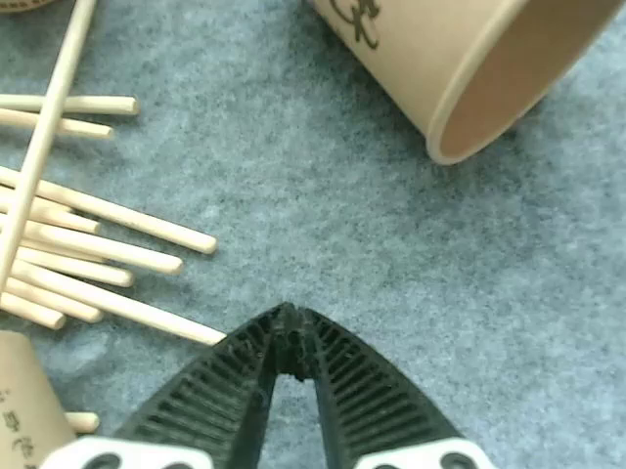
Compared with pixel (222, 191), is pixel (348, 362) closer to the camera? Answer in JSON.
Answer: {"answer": true}
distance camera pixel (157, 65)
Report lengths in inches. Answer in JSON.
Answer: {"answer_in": 6.3}
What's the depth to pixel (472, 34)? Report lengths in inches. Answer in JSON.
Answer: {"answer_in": 3.2}
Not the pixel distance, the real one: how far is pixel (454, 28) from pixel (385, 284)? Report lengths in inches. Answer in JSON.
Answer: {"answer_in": 3.0}
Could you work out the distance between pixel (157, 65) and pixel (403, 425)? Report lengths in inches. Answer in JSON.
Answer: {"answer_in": 5.7}
